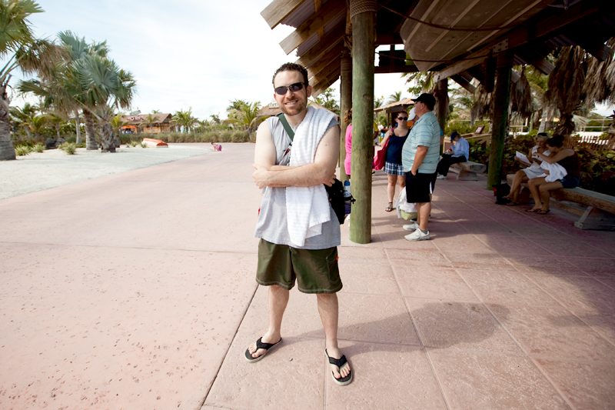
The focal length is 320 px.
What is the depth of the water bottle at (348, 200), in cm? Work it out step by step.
Edges: (347, 180), (349, 214)
True size ~ 21.6 cm
Apparent size = sqrt((349 - 347)**2 + (214 - 180)**2) = 34 px
Depth = focal length * true size / apparent size = 320 * 21.6 / 34 = 203.3 cm
